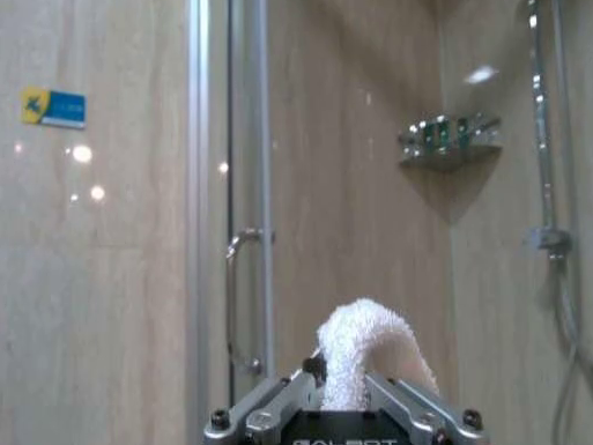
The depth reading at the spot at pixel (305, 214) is 107.8 centimetres.
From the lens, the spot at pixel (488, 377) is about 108.5 centimetres away.
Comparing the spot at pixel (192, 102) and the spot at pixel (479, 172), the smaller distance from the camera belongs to the spot at pixel (192, 102).
